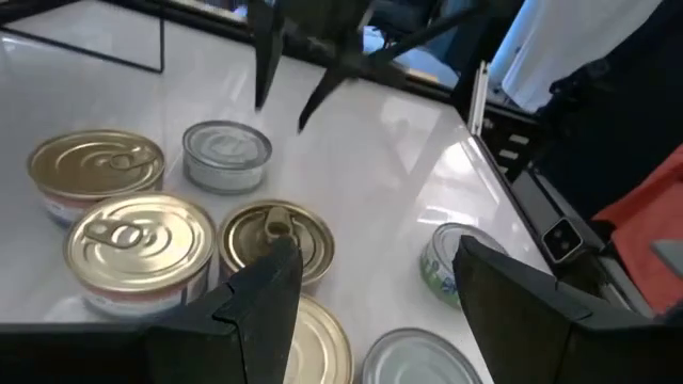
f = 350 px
- What's the z-distance of the point at (179, 142) from the camera?
- The point at (179, 142) sits about 15.0 inches away.
- Estimate how far the point at (53, 56) lies from the point at (60, 358) in the physical scene.
- Roughly 21.9 inches.
- Find the distance between the point at (53, 56) and the camera.
- Roughly 17.0 inches from the viewpoint.
- Please verify whether the lens is less than 20 inches from the point at (425, 346). True or false?
- True.
- From where the camera sits, does the point at (540, 56) lie nearer than the point at (8, 205)? True or false?
- False.
